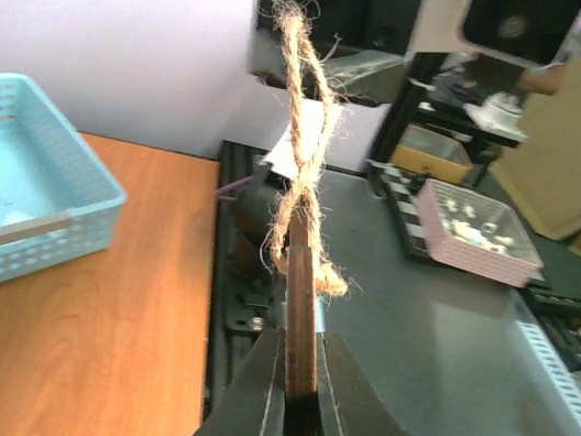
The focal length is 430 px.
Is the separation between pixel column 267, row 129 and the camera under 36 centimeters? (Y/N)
N

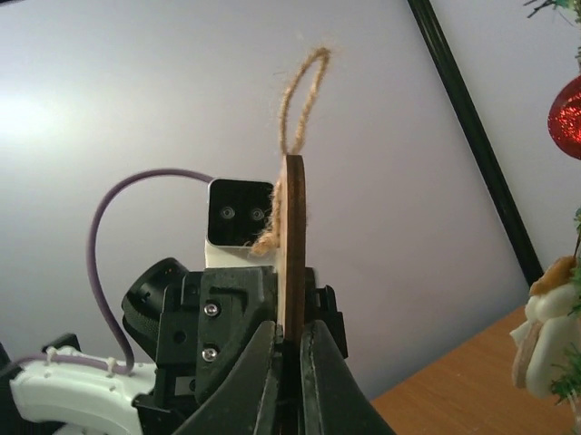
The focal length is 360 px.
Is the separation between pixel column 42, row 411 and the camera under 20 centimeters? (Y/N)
N

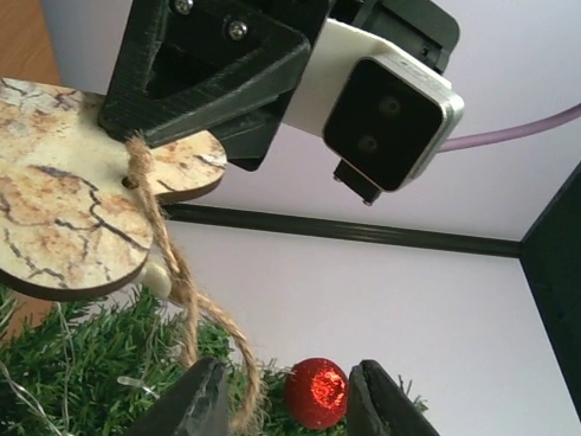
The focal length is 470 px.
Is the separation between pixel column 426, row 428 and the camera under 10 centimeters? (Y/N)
Y

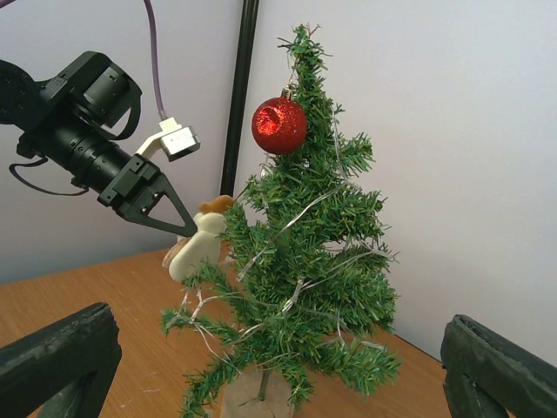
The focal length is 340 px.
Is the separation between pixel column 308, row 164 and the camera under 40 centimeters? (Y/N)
Y

